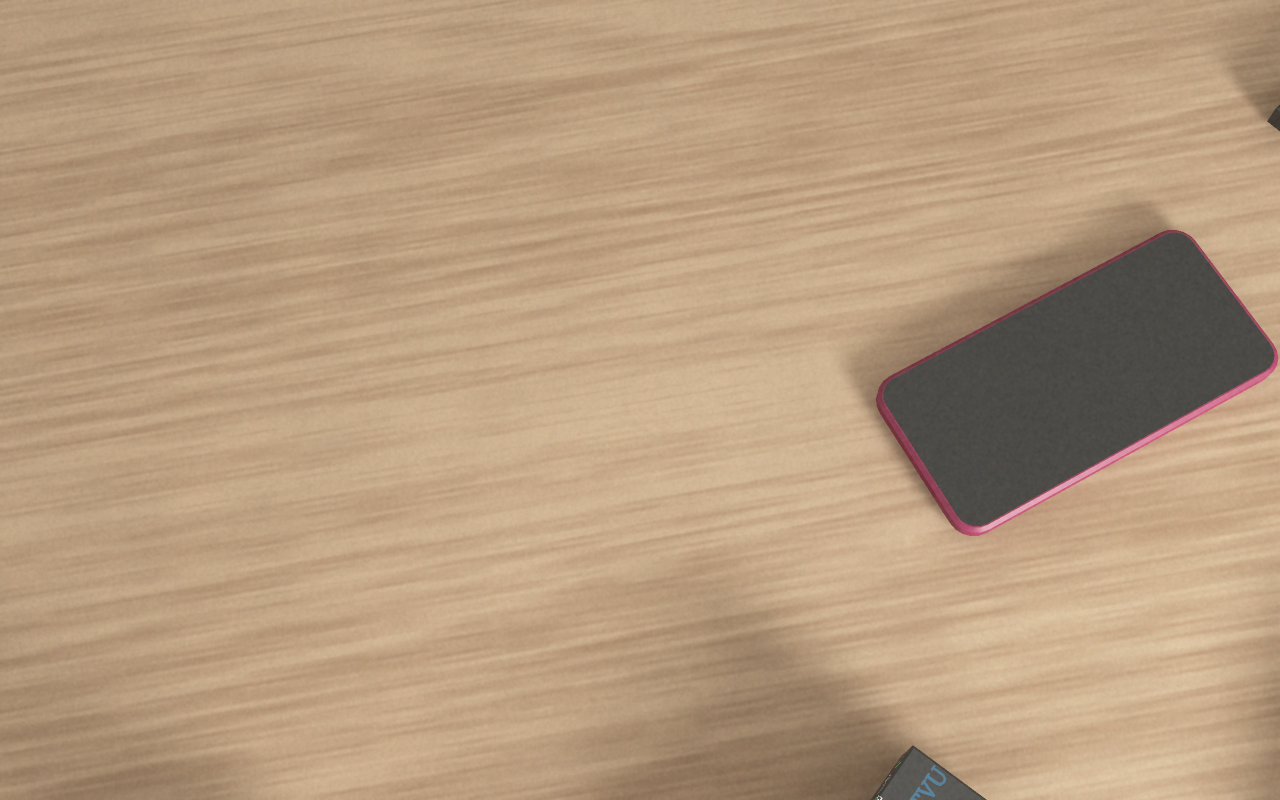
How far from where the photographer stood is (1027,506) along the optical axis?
541 millimetres

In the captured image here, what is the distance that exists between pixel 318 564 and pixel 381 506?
32 mm

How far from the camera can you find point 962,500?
0.542 metres

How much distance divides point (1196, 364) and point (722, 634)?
0.206 meters

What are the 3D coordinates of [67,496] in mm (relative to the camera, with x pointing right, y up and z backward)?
(-221, -37, -567)

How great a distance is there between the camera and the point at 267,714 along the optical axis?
53.5cm

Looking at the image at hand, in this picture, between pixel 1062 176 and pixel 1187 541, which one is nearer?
pixel 1187 541

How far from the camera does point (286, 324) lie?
0.588 m

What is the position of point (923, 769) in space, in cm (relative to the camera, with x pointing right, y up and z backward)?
(9.3, -12.1, -48.3)

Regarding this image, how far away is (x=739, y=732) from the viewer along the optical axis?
1.722 feet

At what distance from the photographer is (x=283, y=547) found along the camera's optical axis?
0.556 meters

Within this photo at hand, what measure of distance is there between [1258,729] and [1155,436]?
0.110 m

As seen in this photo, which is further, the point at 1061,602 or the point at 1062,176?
the point at 1062,176

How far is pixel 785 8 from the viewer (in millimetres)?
628

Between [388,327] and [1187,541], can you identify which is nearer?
[1187,541]

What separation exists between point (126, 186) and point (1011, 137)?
0.366m

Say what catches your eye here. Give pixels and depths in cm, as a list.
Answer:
- phone [1074, 381]: 55.6 cm

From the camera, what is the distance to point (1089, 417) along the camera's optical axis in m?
0.551
